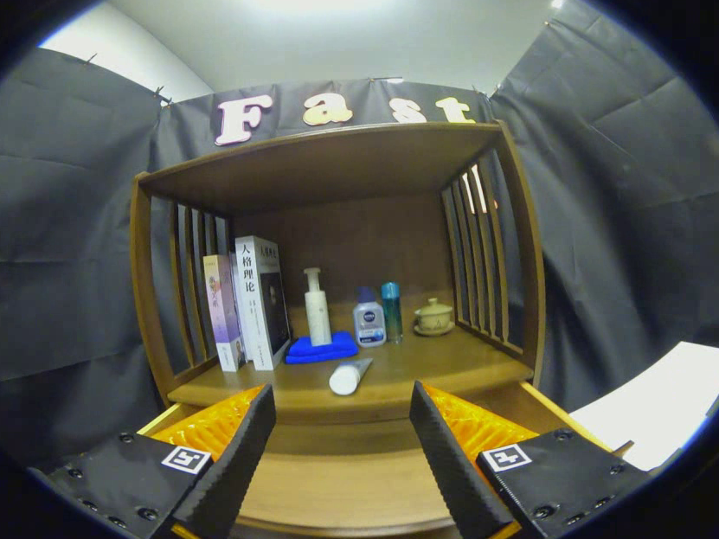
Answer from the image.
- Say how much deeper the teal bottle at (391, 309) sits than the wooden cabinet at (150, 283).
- 22.2 centimeters.
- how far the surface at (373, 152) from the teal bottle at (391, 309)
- 34.1 centimeters.
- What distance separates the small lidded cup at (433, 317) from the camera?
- 56.0 centimeters.
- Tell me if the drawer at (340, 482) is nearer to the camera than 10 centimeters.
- No.
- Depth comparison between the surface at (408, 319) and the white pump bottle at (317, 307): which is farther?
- The surface at (408, 319).
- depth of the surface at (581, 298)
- 80.5 centimeters.
